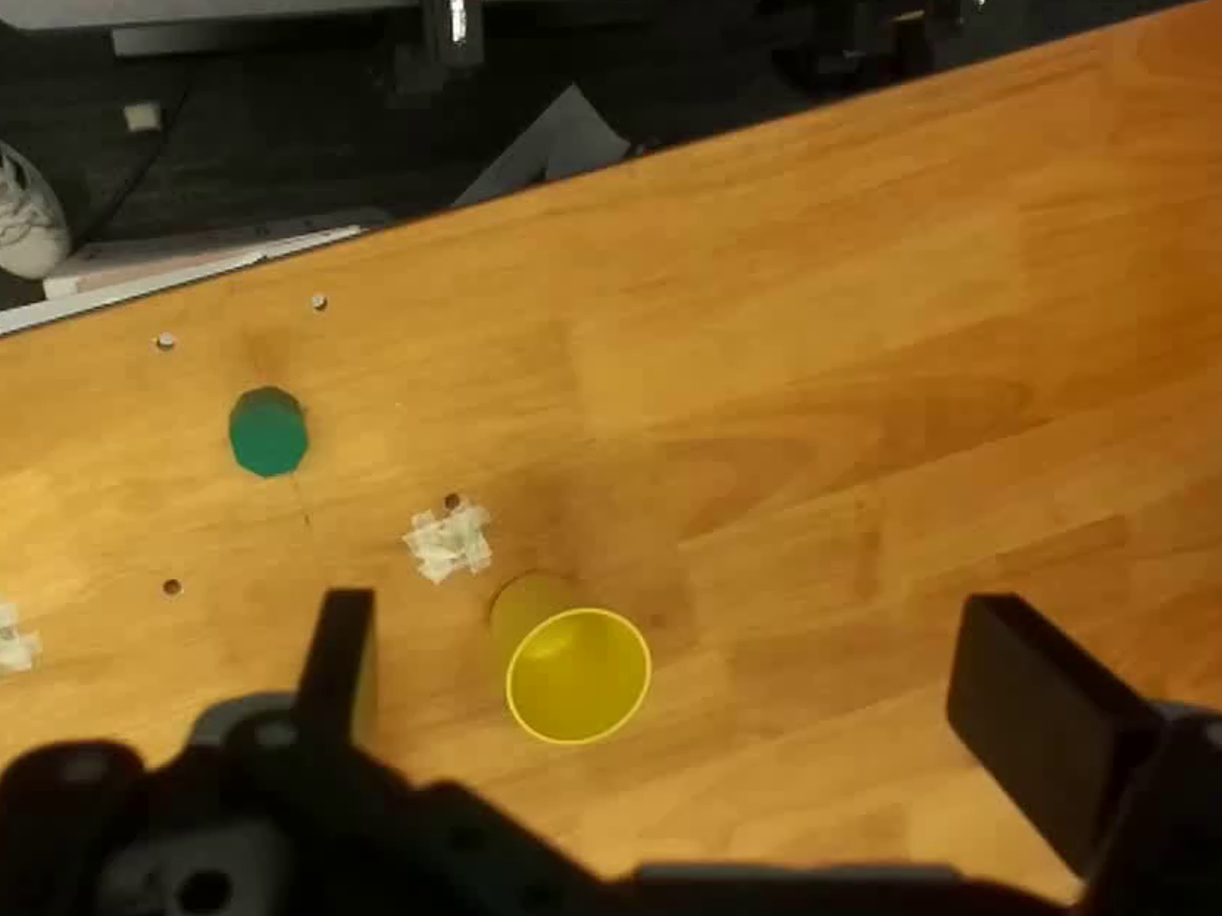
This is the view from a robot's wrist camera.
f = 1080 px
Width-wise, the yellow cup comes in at 93mm.
